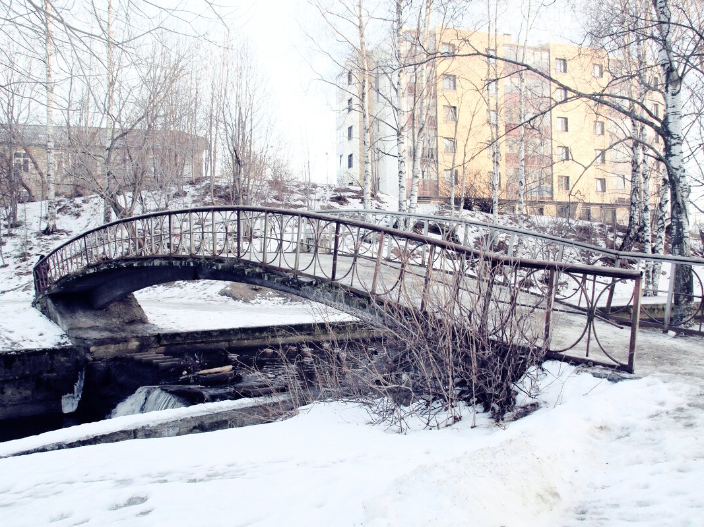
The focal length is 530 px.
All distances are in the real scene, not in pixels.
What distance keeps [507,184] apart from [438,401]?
22319mm

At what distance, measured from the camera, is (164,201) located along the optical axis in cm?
2266

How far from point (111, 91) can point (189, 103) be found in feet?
15.0

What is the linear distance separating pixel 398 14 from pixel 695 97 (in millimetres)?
8803

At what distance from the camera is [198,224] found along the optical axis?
37.3 feet

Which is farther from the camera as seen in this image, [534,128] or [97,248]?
[97,248]

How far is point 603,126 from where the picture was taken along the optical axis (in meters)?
29.6

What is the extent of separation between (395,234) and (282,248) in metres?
2.49

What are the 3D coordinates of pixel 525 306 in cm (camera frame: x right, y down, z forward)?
(161, 40, 487)

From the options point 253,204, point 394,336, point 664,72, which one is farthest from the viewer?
point 253,204

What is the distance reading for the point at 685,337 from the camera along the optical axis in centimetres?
653

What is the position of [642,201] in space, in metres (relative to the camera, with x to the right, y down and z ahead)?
(9.73, -2.06, 17.55)

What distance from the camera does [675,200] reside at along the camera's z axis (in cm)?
857

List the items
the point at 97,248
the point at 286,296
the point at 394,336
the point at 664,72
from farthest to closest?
the point at 286,296
the point at 97,248
the point at 664,72
the point at 394,336

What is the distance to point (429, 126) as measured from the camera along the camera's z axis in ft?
82.8

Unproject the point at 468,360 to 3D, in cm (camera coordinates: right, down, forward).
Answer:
(108, 90, 490)

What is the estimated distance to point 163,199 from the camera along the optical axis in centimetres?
2312

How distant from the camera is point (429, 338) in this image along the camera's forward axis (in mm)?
4998

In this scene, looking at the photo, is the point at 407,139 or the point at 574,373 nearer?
the point at 574,373

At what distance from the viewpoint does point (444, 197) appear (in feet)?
87.2

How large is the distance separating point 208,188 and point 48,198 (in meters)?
6.49

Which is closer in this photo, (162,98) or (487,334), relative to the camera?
(487,334)

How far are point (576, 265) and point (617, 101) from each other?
20380 millimetres
